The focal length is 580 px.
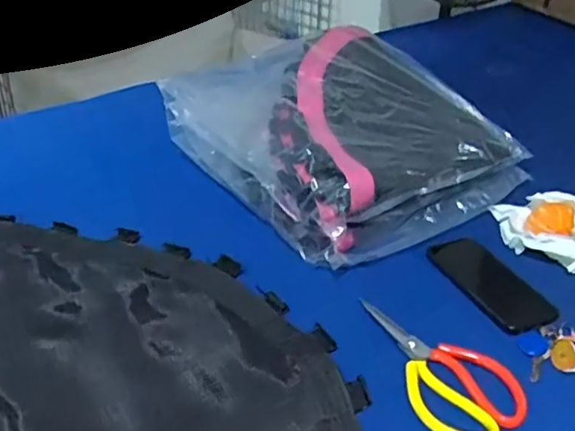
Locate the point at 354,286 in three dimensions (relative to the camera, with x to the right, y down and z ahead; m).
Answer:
(0.081, 0.086, 0.698)

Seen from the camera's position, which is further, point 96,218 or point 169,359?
point 96,218

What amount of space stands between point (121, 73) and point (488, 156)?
188.7 cm

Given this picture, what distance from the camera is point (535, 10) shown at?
6.545 feet

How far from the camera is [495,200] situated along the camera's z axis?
0.870 m

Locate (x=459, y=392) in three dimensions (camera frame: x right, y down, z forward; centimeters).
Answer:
(16.5, 17.1, 55.0)

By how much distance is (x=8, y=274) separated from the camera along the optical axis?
0.688 meters

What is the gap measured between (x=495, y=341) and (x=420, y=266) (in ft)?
0.472

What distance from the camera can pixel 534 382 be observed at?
56.4cm

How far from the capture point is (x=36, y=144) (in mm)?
753

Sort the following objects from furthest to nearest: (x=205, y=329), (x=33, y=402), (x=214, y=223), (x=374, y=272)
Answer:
(x=214, y=223) → (x=374, y=272) → (x=205, y=329) → (x=33, y=402)

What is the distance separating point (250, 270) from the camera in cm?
73.1

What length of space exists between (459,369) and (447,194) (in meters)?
0.320

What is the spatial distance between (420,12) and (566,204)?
4.267 ft

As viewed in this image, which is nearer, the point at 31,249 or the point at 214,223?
the point at 31,249

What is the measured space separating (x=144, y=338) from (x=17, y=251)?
0.753 feet

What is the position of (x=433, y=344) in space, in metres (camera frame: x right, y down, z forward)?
(0.154, 0.137, 0.604)

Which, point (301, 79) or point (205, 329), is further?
point (301, 79)

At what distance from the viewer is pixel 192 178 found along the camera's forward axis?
0.844m

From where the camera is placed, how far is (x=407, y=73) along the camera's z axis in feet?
2.942

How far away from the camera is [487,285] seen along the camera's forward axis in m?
0.684

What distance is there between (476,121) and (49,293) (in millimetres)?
643

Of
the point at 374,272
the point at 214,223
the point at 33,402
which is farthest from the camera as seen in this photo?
the point at 214,223
